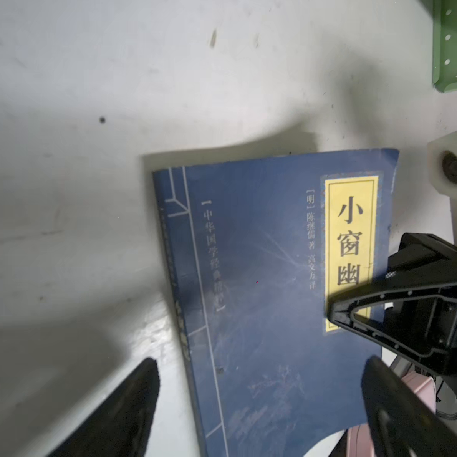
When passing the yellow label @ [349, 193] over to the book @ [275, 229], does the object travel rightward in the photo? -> No
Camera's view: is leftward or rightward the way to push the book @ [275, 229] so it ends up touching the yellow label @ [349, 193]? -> Rightward
